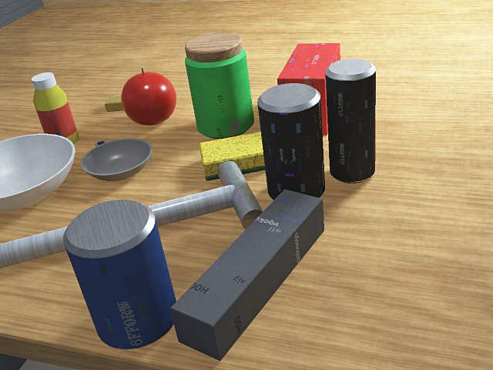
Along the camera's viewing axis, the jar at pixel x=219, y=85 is 29in out.
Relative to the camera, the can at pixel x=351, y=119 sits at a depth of 24in.
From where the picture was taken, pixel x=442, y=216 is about 23in away.
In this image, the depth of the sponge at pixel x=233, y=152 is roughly 28in.
